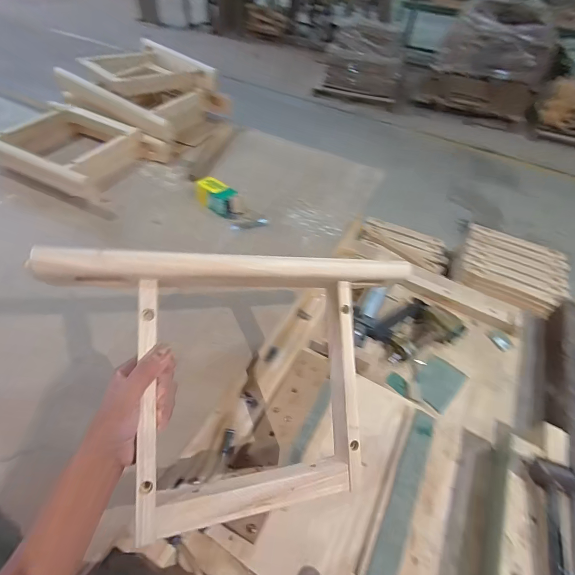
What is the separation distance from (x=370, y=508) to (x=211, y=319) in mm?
480

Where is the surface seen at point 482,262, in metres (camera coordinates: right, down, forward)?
(1.032, -0.131, 1.709)

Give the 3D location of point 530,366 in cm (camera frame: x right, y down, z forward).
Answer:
(63.5, 20.6, 84.2)

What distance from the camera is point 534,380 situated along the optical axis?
0.81 metres

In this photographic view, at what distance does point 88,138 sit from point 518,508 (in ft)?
5.08

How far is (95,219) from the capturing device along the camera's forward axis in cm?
89.8

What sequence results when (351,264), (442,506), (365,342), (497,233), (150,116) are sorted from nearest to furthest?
(351,264)
(442,506)
(365,342)
(150,116)
(497,233)

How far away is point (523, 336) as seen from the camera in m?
0.90

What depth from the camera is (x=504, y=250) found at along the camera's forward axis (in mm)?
1819

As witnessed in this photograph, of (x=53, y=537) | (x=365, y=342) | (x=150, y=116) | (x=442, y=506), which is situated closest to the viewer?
(x=53, y=537)

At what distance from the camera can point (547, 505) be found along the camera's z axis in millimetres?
559

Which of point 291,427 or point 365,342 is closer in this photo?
point 291,427

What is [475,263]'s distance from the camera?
168.0 cm

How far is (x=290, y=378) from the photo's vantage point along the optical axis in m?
0.71

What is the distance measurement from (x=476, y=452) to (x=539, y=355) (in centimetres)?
35.6

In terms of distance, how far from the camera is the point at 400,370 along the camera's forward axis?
2.667 ft

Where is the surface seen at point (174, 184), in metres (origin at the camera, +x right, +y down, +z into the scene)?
(-0.352, -0.321, 1.008)

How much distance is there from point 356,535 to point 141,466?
43.3 cm

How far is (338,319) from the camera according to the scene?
18.98 inches

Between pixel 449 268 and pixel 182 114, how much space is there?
1590 mm

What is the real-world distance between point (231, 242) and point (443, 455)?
693 millimetres

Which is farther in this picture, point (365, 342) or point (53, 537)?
point (365, 342)

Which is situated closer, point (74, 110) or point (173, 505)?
point (173, 505)
